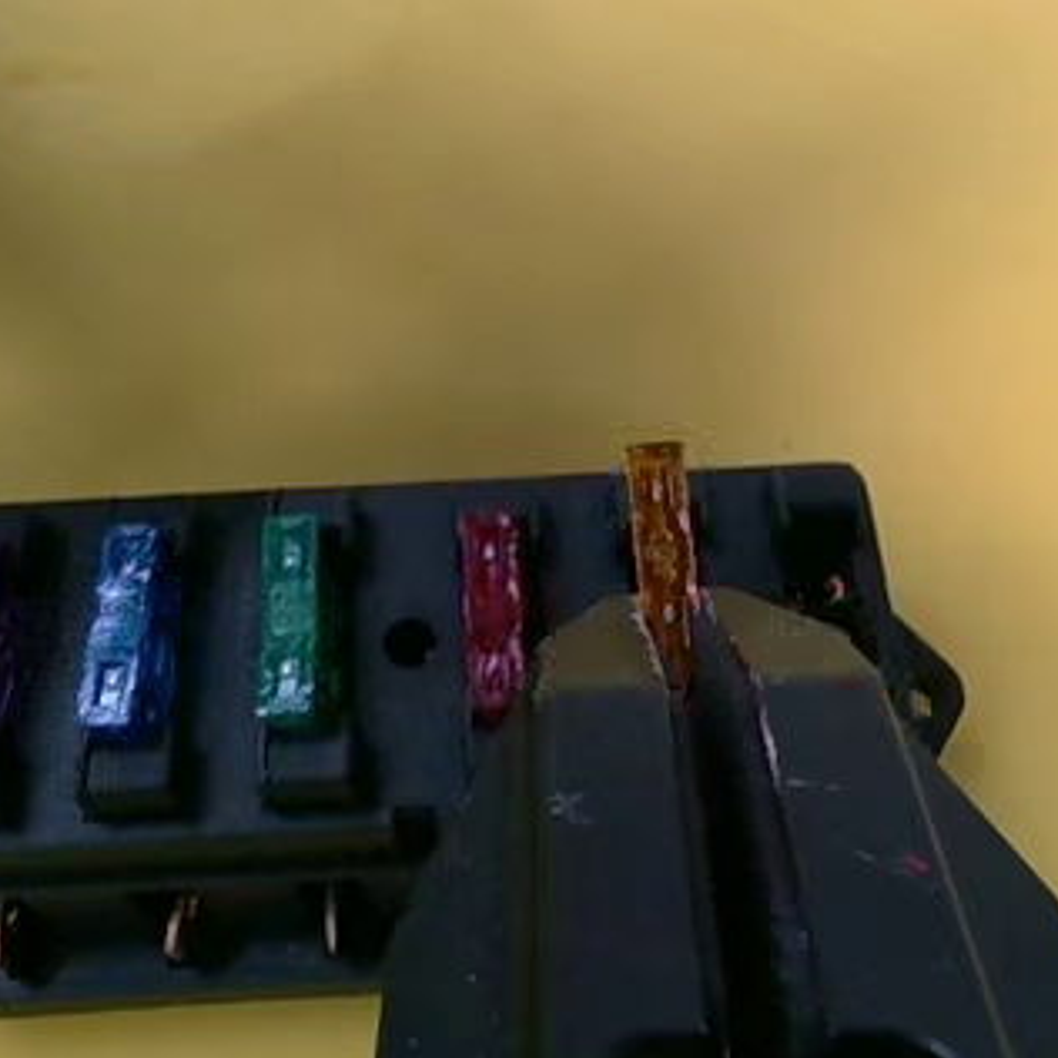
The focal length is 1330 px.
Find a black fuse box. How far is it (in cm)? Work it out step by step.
Location: (225, 862)
Edges: (242, 492), (267, 994)
Size in the image = √((267 − 242)² + (994 − 492)²) = 503 px
True size ≈ 4.7 cm
Depth = focal length × true size ÷ size in the image = 1330 × 4.7 ÷ 503 = 12.4 cm
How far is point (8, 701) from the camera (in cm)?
11.8
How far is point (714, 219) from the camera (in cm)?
17.5
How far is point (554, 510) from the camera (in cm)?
12.8
